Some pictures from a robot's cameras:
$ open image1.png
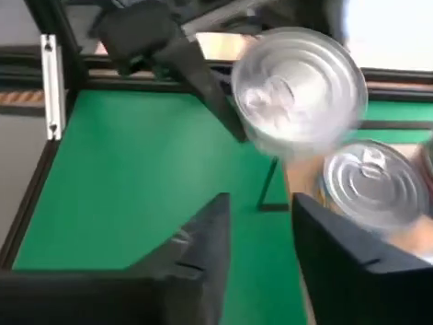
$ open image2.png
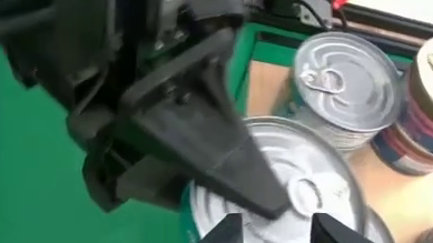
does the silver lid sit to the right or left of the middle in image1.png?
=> right
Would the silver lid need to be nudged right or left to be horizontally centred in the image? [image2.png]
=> left
